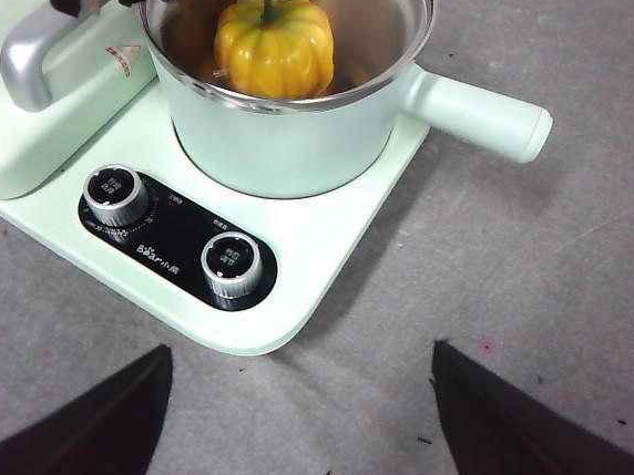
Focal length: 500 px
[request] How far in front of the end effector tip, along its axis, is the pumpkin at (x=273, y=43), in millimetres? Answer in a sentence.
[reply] To be level with the pumpkin at (x=273, y=43), the gripper must still advance 232 millimetres.
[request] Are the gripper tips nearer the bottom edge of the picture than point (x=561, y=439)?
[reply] Nope.
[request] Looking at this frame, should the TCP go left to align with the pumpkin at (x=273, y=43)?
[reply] Yep.
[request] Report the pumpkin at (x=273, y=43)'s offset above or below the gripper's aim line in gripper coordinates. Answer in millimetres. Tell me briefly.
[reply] The gripper should go 73 millimetres up.
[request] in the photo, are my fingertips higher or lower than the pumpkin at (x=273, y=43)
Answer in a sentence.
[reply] The fingertips are lower in the photo.
